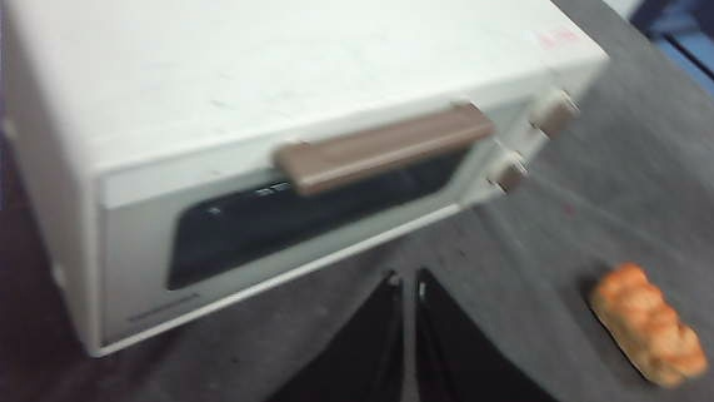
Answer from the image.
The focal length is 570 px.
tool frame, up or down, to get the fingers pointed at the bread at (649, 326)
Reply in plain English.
To aim directly at the bread at (649, 326), the end effector must shift, in its own frame, down.
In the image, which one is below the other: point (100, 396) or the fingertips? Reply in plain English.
Point (100, 396) appears below the fingertips in the image.
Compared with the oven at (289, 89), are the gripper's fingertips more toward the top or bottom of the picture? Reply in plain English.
The gripper's fingertips are closer to the bottom edge than the oven at (289, 89).
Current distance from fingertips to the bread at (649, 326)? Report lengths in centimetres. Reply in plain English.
The Euclidean distance from the gripper fingertips to the bread at (649, 326) is 43.1 cm.
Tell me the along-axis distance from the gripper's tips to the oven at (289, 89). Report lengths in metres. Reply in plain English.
The remaining forward travel before the fingers are even with the oven at (289, 89) is 0.171 m.
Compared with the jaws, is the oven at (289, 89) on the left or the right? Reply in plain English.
The lateral correction needed for the oven at (289, 89) is to the left.
